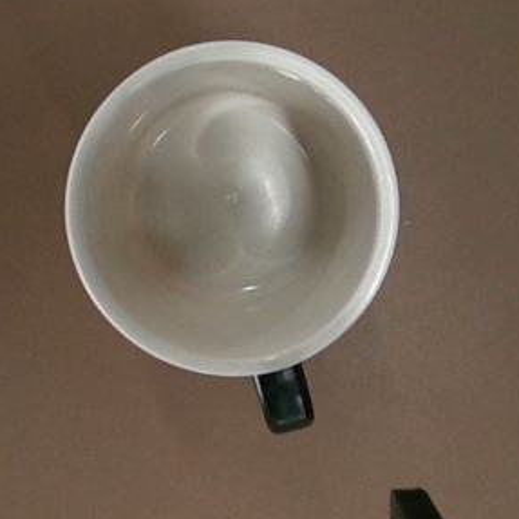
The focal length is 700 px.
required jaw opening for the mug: 3.8in
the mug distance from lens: 11.2in
